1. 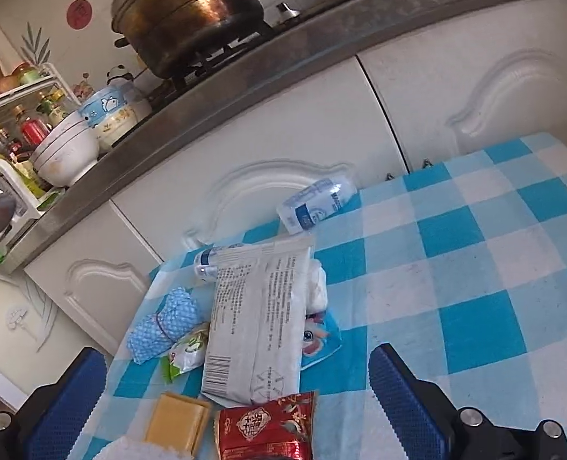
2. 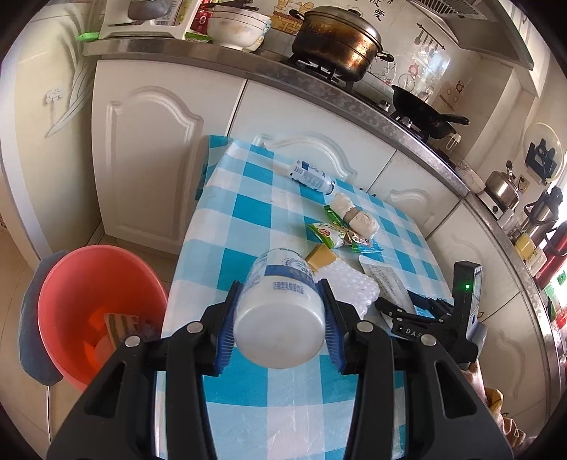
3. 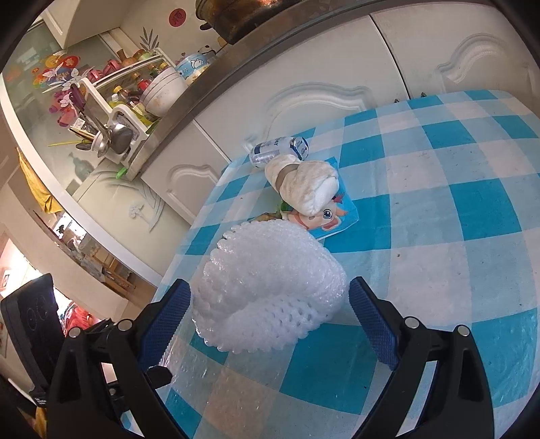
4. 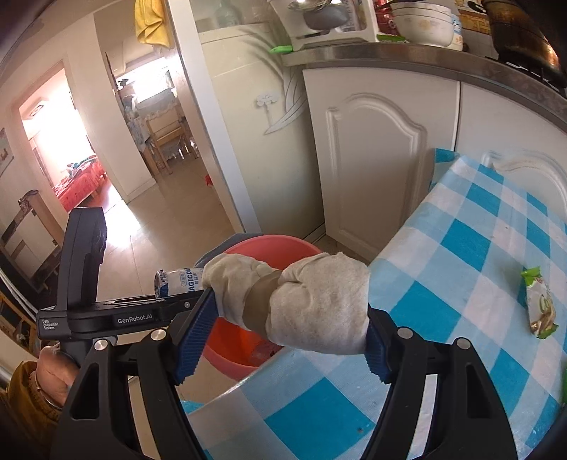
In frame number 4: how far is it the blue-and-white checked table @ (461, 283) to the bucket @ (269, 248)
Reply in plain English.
approx 29.1 centimeters
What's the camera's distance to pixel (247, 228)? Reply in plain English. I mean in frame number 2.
About 28.4 centimeters from the camera.
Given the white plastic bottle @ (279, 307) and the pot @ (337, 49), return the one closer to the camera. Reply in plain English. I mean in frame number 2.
The white plastic bottle, by the look of it.
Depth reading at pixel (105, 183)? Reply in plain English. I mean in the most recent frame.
It's 270.8 centimeters away.
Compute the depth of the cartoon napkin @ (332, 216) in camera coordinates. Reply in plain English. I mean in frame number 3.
Around 16.3 centimeters.
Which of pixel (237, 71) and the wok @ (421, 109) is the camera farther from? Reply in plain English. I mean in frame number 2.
That's the wok @ (421, 109).
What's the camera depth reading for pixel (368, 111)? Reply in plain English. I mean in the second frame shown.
40.1 centimeters from the camera.
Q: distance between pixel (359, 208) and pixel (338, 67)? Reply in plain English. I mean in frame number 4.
It comes to 41.3 centimeters.
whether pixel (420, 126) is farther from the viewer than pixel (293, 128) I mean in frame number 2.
Yes
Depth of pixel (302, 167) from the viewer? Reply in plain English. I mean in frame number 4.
The camera is 76.0 centimeters from pixel (302, 167).
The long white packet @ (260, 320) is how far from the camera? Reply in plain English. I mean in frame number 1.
The depth is 24.1 centimeters.
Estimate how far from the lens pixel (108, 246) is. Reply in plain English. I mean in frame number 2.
I'd say 24.9 centimeters.
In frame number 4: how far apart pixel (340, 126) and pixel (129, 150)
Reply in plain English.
Looks like 223.8 centimeters.
